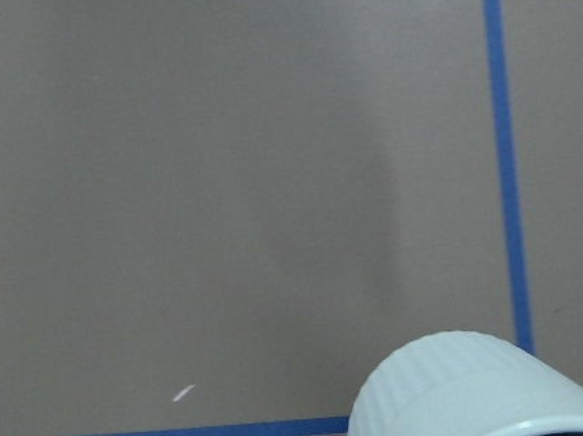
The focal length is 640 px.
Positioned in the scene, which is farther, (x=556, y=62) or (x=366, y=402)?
(x=556, y=62)

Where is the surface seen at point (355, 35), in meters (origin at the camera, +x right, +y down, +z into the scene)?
(0.038, -0.109, 0.378)

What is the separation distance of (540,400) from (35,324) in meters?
0.322

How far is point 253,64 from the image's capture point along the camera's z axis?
1.255 feet

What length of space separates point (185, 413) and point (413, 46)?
10.15 inches

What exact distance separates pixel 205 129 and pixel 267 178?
48mm

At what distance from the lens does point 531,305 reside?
371 mm

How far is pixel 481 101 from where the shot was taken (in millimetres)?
372

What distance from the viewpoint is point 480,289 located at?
1.224 ft

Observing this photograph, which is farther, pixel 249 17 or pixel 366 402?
pixel 249 17

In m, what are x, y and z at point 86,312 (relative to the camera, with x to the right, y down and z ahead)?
(-0.123, 0.057, 0.391)

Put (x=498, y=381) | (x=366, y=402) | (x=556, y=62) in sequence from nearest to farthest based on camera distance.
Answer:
1. (x=498, y=381)
2. (x=366, y=402)
3. (x=556, y=62)

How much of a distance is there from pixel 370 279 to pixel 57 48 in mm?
235

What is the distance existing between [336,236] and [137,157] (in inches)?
5.07

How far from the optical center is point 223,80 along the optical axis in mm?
384

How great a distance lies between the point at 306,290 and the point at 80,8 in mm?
218

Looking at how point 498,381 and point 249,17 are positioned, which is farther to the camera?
point 249,17

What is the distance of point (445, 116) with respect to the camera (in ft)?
1.227

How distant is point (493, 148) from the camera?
0.372 m

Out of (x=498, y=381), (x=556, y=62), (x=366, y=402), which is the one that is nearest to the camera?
(x=498, y=381)

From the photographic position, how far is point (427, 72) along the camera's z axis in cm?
37.5

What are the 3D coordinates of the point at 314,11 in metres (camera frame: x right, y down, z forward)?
(0.014, -0.124, 0.380)

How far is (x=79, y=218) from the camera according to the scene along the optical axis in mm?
391
